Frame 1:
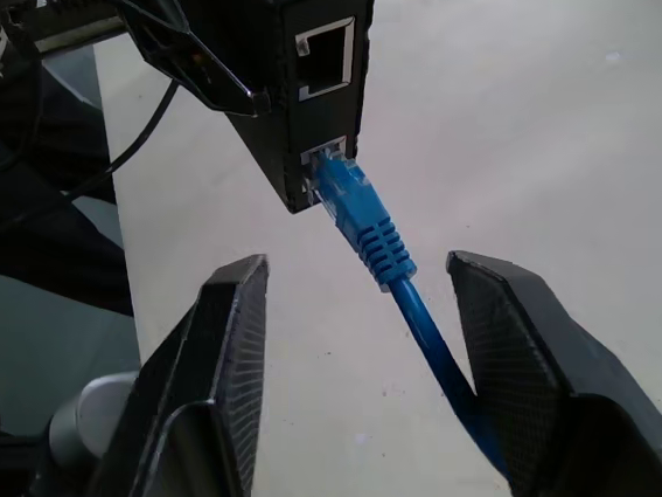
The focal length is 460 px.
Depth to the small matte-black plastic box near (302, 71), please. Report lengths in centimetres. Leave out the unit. 8.8
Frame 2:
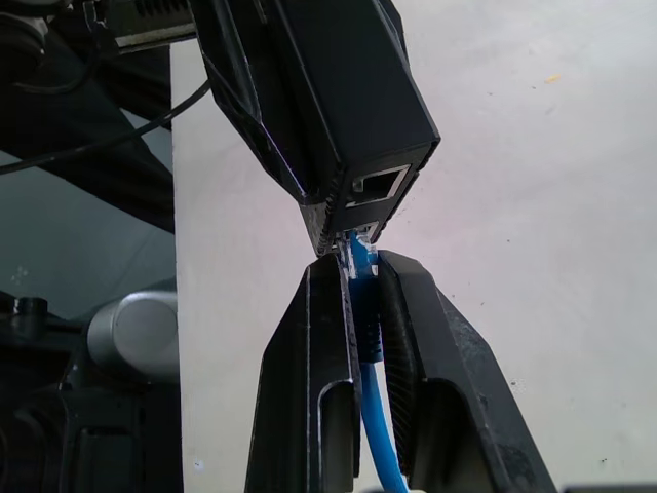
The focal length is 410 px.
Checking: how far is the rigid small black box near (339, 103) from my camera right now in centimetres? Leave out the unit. 6.9
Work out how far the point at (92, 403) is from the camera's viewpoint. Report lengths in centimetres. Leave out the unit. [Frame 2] 32.2
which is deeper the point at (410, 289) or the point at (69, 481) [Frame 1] point at (69, 481)
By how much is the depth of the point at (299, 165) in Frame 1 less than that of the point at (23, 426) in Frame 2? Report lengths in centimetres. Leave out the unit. 18.2
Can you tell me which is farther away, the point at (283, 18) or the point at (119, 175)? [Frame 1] point at (119, 175)
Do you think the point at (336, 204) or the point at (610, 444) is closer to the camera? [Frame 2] point at (336, 204)
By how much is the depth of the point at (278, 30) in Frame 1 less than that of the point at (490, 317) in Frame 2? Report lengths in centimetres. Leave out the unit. 10.7
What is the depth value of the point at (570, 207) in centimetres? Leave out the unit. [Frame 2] 19.7
